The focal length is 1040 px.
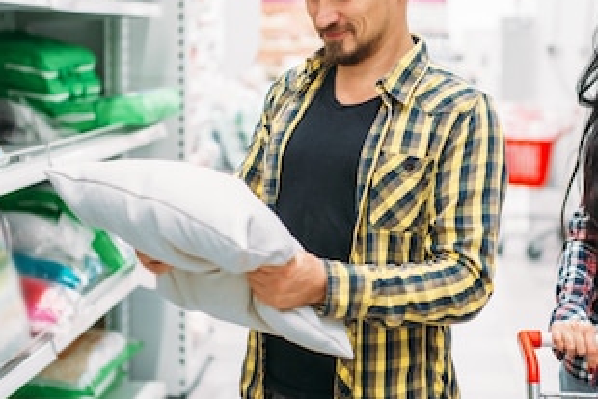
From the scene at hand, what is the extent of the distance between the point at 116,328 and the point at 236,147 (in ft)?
18.9

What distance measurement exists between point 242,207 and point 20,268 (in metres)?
1.89

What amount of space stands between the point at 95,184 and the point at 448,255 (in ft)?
1.82

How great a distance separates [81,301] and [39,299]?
20cm

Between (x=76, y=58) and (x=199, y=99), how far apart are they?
44.1 inches

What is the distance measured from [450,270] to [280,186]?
1.22 ft

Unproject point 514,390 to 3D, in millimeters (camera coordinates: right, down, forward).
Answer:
(956, 849, 4568)

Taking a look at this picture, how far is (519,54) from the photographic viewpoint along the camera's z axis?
29.0ft

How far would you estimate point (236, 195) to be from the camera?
1.46 metres

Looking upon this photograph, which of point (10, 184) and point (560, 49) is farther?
point (560, 49)

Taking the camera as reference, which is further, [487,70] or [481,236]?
[487,70]

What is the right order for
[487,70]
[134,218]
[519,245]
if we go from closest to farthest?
1. [134,218]
2. [519,245]
3. [487,70]

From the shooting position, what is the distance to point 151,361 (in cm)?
431

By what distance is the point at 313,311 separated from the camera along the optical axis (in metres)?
1.57

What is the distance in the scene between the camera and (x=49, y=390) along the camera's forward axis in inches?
138

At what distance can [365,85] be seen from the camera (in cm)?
179

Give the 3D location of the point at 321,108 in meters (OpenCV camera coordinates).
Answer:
(0.04, -0.16, 1.82)

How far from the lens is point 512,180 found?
704cm

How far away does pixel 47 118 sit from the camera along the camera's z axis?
11.1 ft

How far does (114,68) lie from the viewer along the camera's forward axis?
4033 millimetres

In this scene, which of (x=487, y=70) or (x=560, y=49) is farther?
(x=487, y=70)

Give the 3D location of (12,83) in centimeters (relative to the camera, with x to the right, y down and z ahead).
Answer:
(-91, -37, 337)

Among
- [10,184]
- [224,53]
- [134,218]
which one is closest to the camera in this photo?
[134,218]
